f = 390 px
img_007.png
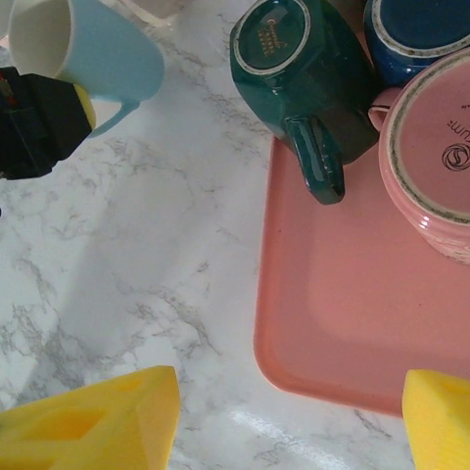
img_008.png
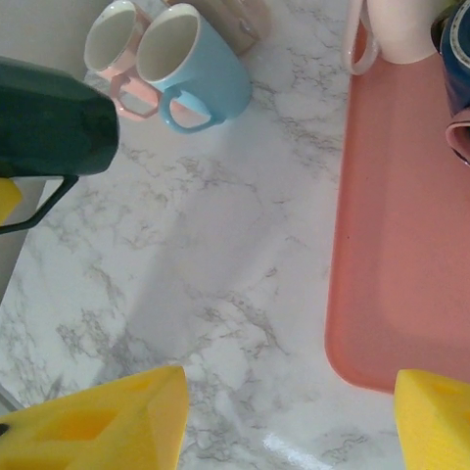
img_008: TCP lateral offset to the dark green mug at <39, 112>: left: 158 mm
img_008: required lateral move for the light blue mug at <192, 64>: left
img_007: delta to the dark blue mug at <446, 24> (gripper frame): right: 78 mm, up: 90 mm, forward: 155 mm
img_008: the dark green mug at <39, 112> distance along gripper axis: 177 mm
